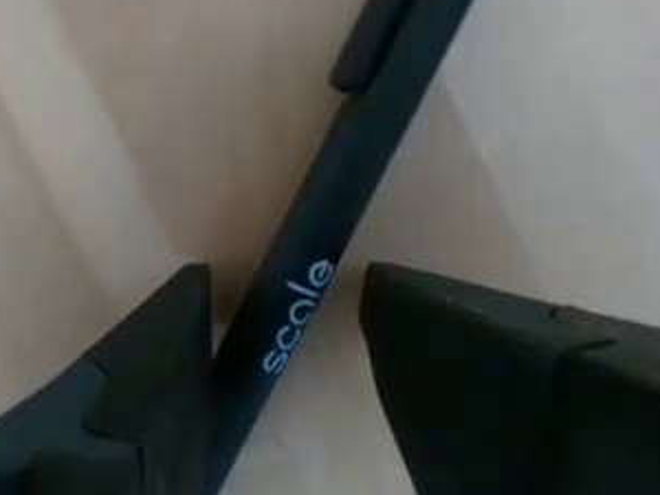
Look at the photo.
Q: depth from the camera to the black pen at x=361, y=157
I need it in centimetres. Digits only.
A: 10.2
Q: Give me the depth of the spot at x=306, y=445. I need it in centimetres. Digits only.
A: 11.4
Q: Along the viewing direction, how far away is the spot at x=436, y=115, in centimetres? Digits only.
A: 10.9
